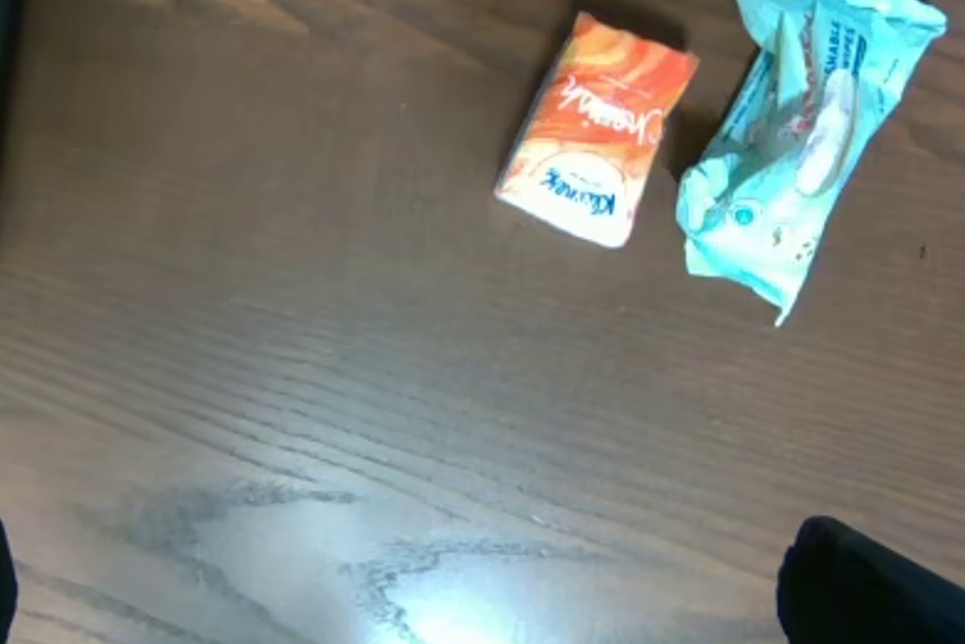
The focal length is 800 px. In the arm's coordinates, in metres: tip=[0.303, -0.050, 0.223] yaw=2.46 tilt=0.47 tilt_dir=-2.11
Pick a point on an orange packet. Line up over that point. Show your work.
Orange packet: at (576, 173)
Where the gripper would land: (431, 364)
Gap right in the image: about 0.052 m
Gap up in the image: about 0.072 m
Image right, in the arm's axes = (cos(yaw), sin(yaw)) = (cos(2.46), sin(2.46)) = (-0.777, 0.630)
Image up, in the arm's axes = (-sin(yaw), cos(yaw)) = (-0.630, -0.777)
Move = gap right * image right + gap up * image up = 0.052 * (-0.777, 0.630) + 0.072 * (-0.630, -0.777) = (-0.086, -0.023) m
Target = tip + move = (0.303, -0.050) + (-0.086, -0.023) = (0.217, -0.073) m
Length of the move = sqrt((-0.086)^2 + (-0.023)^2) = 0.089 m
Lined up to begin with (within 0.02 m)? 0.089 >= 0.02, so no
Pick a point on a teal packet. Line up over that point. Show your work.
Teal packet: at (845, 33)
Where the gripper would land: (431, 364)
Gap right in the image: about 0.140 m
Gap up in the image: about 0.118 m
Image right, in the arm's axes = (cos(yaw), sin(yaw)) = (cos(2.46), sin(2.46)) = (-0.777, 0.630)
Image up, in the arm's axes = (-sin(yaw), cos(yaw)) = (-0.630, -0.777)
Move = gap right * image right + gap up * image up = 0.140 * (-0.777, 0.630) + 0.118 * (-0.630, -0.777) = (-0.183, -0.003) m
Target = tip + move = (0.303, -0.050) + (-0.183, -0.003) = (0.120, -0.053) m
Length of the move = sqrt((-0.183)^2 + (-0.003)^2) = 0.183 m
Lined up to begin with (within 0.02 m)? 0.183 >= 0.02, so no
